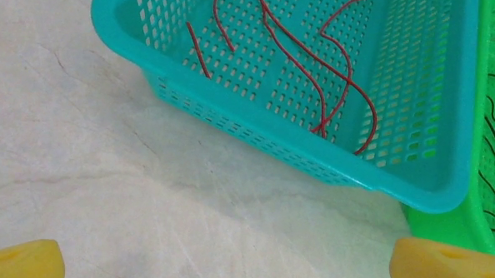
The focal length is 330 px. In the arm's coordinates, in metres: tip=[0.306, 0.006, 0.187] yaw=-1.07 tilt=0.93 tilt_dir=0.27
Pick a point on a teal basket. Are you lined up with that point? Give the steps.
Teal basket: pixel (428, 191)
Going straight down, the gripper lands at: (158, 275)
Error right in the picture ≈ 0.154 m
Error up in the picture ≈ 0.047 m
Picture right, in the arm's axes = (cos(yaw), sin(yaw)) = (cos(-1.07), sin(-1.07)) = (0.480, -0.877)
Picture up, in the arm's axes = (-sin(yaw), cos(yaw)) = (0.877, 0.480)
Move = error right × picture right + error up × picture up = 0.154 × (0.480, -0.877) + 0.047 × (0.877, 0.480) = (0.115, -0.112) m
Goal = tip + move = (0.306, 0.006) + (0.115, -0.112) = (0.421, -0.106) m
Distance to move = √(0.115² + (-0.112)²) = 0.161 m
Lined up (within 0.02 m)? 0.161 ≥ 0.02, so no
